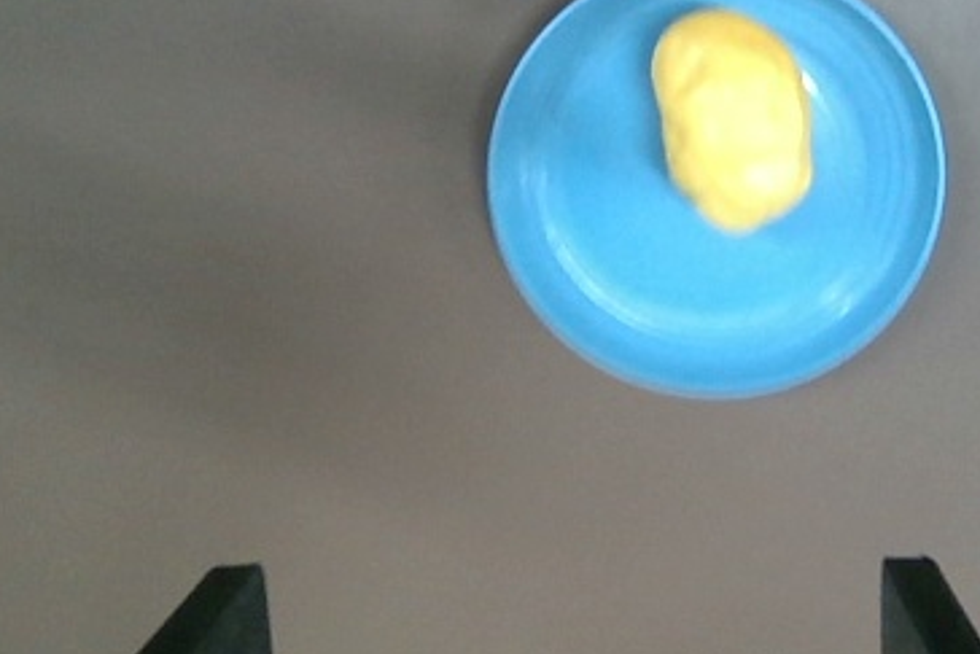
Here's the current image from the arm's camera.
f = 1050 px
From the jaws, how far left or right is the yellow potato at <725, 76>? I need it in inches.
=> Right 1.8 in.
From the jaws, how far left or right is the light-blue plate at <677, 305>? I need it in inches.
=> Right 1.1 in.
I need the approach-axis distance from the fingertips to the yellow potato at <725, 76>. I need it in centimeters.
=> 25.8 cm.
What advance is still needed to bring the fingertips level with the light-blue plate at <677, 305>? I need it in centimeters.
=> 31.7 cm.
